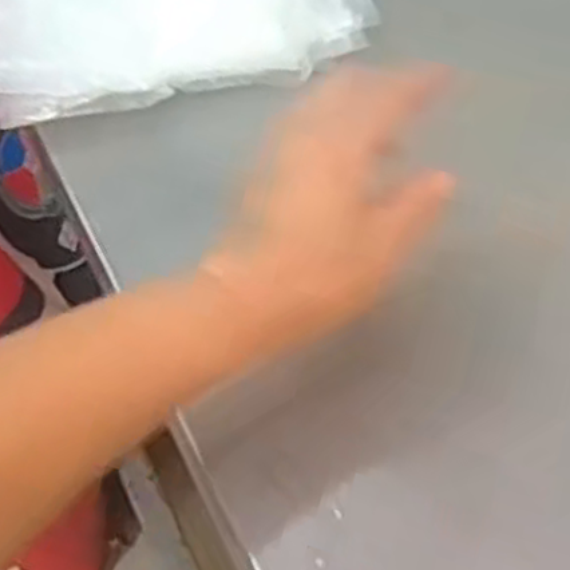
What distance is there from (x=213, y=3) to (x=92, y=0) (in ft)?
0.232

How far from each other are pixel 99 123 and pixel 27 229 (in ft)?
1.209

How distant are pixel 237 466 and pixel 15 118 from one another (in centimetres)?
24.0

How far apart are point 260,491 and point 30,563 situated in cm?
82.4

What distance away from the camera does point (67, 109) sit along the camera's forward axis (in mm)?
531

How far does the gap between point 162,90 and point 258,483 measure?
0.236 metres

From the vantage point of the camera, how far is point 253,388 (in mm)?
434

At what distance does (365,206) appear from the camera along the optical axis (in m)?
0.388

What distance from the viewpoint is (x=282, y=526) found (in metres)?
0.416

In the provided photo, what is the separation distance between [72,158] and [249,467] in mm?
221

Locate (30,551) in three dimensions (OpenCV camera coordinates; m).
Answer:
(-0.291, 0.302, 1.159)

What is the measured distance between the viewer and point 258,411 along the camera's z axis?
1.415 feet

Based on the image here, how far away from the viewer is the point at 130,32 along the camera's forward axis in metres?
0.548

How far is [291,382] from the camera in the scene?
440 mm

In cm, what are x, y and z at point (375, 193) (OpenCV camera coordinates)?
(3.6, -3.7, 39.2)

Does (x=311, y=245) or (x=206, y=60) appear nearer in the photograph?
(x=311, y=245)

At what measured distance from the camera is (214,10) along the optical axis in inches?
22.31

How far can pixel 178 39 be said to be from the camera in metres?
0.552

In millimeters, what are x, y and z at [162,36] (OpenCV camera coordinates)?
(-71, -143, 552)
